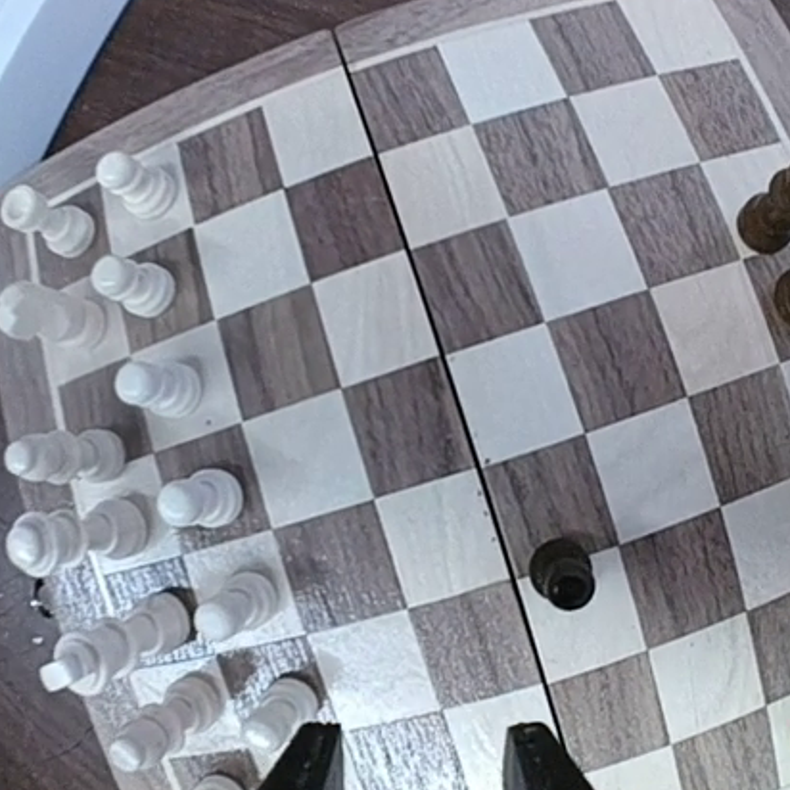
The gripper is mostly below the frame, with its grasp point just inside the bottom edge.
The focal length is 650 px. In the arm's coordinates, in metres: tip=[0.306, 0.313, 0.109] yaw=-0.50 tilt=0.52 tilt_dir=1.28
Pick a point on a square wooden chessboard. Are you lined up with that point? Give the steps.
Square wooden chessboard: pixel (472, 317)
Where the gripper would land: (455, 639)
Offset right in the picture ≈ 0.007 m
Offset up in the picture ≈ 0.085 m
Picture right, in the arm's axes = (cos(yaw), sin(yaw)) = (cos(-0.50), sin(-0.50)) = (0.878, -0.479)
Picture up, in the arm's axes = (-sin(yaw), cos(yaw)) = (0.479, 0.878)
Move = offset right × picture right + offset up × picture up = 0.007 × (0.878, -0.479) + 0.085 × (0.479, 0.878) = (0.047, 0.071) m
Goal = tip + move = (0.306, 0.313) + (0.047, 0.071) = (0.353, 0.384) m
Distance to move = √(0.047² + 0.071²) = 0.085 m
Lined up (within 0.02 m)? 0.085 ≥ 0.02, so no
